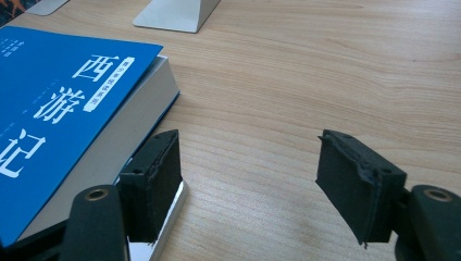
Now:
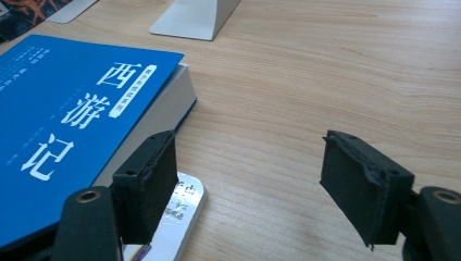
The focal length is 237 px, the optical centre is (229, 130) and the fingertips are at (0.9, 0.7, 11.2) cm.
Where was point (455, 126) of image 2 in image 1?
[436, 118]
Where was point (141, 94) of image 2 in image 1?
[118, 87]
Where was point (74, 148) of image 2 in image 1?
[46, 143]
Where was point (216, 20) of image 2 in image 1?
[201, 11]
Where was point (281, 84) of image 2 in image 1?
[264, 76]
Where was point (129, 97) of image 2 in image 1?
[105, 90]
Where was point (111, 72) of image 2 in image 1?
[88, 64]
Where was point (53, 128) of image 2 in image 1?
[25, 124]
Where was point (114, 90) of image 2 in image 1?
[90, 84]
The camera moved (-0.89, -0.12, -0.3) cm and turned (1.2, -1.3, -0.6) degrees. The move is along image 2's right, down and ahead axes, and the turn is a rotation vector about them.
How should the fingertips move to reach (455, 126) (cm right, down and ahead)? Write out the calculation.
In image 1: (436, 118)
Lens distortion: small
Corrected for the turn = (436, 118) rotated by (-1.2, 1.3, 0.6) degrees = (446, 125)
Parallax in x = 446 - 455 = -9 px, too small to triangulate
Depth by eye ≈ 15.3 cm
Right of the camera = (x - centre x) · depth / focal length = (455 - 229) · 15.3 / 237 = 14.6 cm
Down from the camera = (y - centre y) · depth / focal length = (126 - 130) · 15.3 / 237 = -0.3 cm
From the fingertips = (right, down, depth) - fingertips = (14.6, -0.3, 15.3) - (0.9, 0.7, 11.2) = (13.7, -1.0, 4.1) cm
Is that point where the fingertips would close? no
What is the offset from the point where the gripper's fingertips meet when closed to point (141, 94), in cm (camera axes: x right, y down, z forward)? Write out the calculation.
In image 1: (118, 87)
Lens distortion: small
Corrected for the turn = (118, 87) rotated by (-1.2, 1.3, 0.6) degrees = (125, 91)
Parallax in x = 125 - 141 = -16 px
Pixels from centre = 125 - 229 = -104 px
Depth = (focal length · move right - pixels from centre · move ahead) / parallax = (237 · (-0.89) - (-104) · (-0.3)) / (-16) = (-210.93 - 31.2) / (-16) = -242.13 / (-16) = 15.1 cm
Right of the camera = (x - centre x) · depth / focal length = (141 - 229) · 15.1 / 237 = -5.6 cm
Down from the camera = (y - centre y) · depth / focal length = (94 - 130) · 15.1 / 237 = -2.3 cm
From the fingertips = (right, down, depth) - fingertips = (-5.6, -2.3, 15.1) - (0.9, 0.7, 11.2) = (-6.5, -3.0, 3.9) cm
Is that point where the fingertips would close? no
